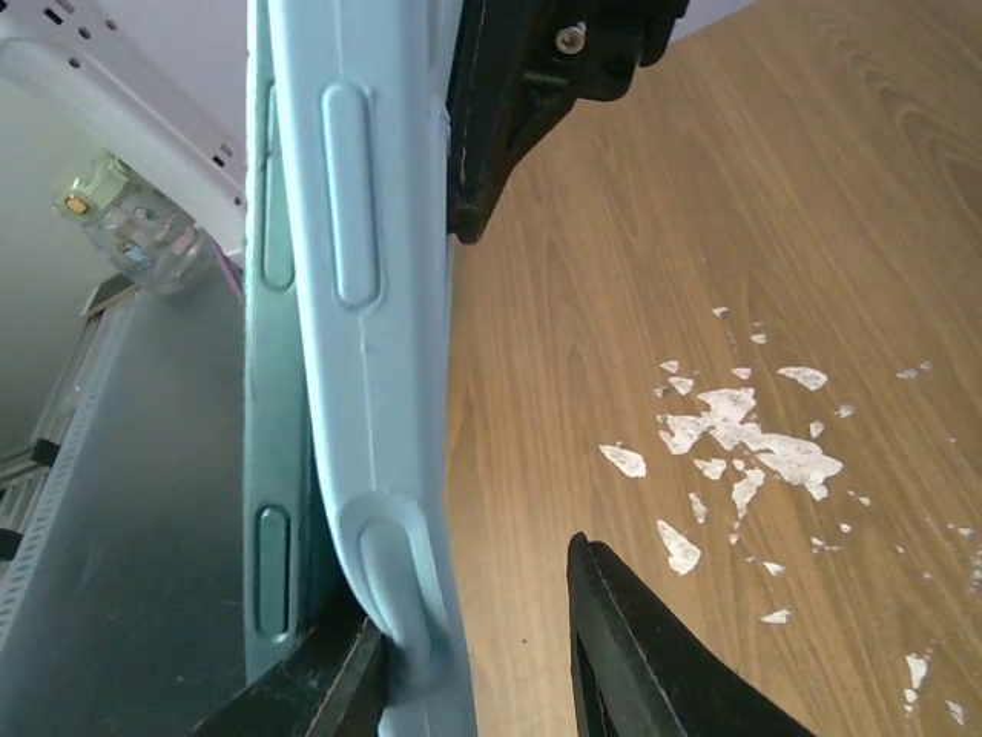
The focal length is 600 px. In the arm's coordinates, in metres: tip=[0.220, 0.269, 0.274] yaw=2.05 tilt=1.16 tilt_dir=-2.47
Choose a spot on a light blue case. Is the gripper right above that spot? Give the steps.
Light blue case: pixel (359, 68)
Where the gripper would land: (496, 577)
Gap right in the picture ~ 0.022 m (measured in the arm's xy plane; from this camera angle, the point appears left of the landing spot)
Gap up in the picture ~ 0.014 m
Picture right, in the arm's axes = (cos(yaw), sin(yaw)) = (cos(2.05), sin(2.05)) = (-0.461, 0.887)
Picture up, in the arm's axes = (-sin(yaw), cos(yaw)) = (-0.887, -0.461)
Move = gap right * picture right + gap up * picture up = 0.022 * (-0.461, 0.887) + 0.014 * (-0.887, -0.461) = (-0.023, 0.013) m
Goal = tip + move = (0.220, 0.269) + (-0.023, 0.013) = (0.197, 0.282) m
Distance to move = sqrt((-0.023)**2 + 0.013**2) = 0.026 m
Lined up (within 0.02 m)? 0.026 >= 0.02, so no
